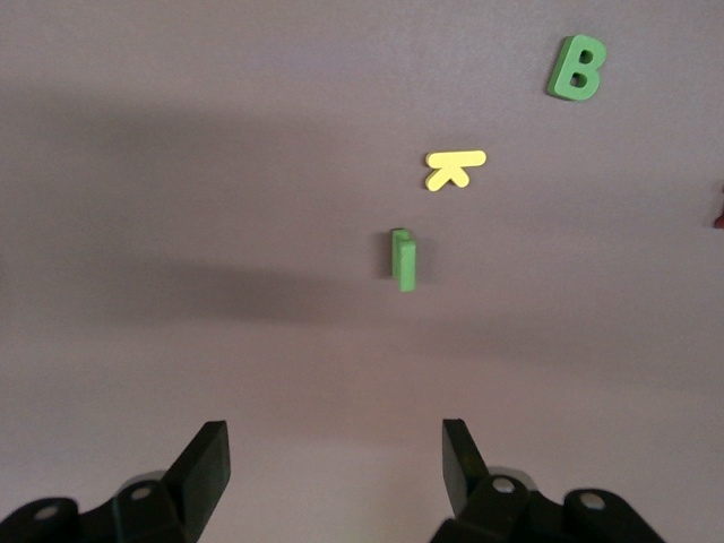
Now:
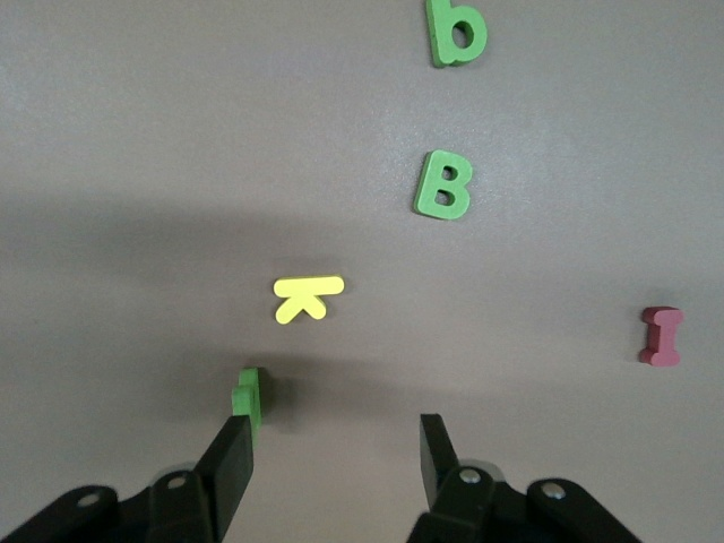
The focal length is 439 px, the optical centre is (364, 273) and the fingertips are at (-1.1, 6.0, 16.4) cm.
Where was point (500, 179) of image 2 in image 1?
[627, 62]
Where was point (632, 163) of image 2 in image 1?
out of view
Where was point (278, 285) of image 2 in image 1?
[431, 158]
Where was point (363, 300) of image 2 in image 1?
[501, 172]
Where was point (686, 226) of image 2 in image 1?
out of view
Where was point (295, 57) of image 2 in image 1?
out of view
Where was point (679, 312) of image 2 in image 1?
out of view
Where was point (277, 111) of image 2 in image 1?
out of view
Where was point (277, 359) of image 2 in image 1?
[425, 221]
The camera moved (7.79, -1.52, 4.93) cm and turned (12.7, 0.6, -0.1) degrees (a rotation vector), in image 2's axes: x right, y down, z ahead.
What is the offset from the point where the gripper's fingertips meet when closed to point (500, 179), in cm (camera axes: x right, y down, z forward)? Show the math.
In image 1: (627, 62)
Lens distortion: small
Without the rotation = (627, 62) rotated by (-12.7, -0.6, 0.1) degrees = (602, 173)
Disparity in x = 602 - 500 = 102 px
Pixels from centre = 602 - 364 = 238 px
Depth = (focal length * move right - pixels from centre * move ahead) / disparity = (439 * 7.79 - 238 * 4.93) / 102 = (3419.81 - 1173.34) / 102 = 2246.47 / 102 = 22.0 cm
Right of the camera = (x - centre x) * depth / focal length = (500 - 364) * 22.0 / 439 = 6.8 cm
Down from the camera = (y - centre y) * depth / focal length = (179 - 273) * 22.0 / 439 = -4.7 cm
From the fingertips = (right, down, depth) - fingertips = (6.8, -4.7, 22.0) - (-1.1, 6.0, 16.4) = (7.9, -10.7, 5.6) cm
Is that point where the fingertips would close? no
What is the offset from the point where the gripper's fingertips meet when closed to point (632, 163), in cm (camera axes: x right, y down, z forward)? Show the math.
In image 1: out of view, so can't triangulate
Depth ≈ 22.3 cm
Right of the camera ≈ 13.8 cm
Down from the camera ≈ -5.7 cm
From the fingertips = (right, down, depth) - fingertips = (13.8, -5.7, 22.3) - (-1.1, 6.0, 16.4) = (14.9, -11.7, 5.9) cm
Is that point where the fingertips would close? no
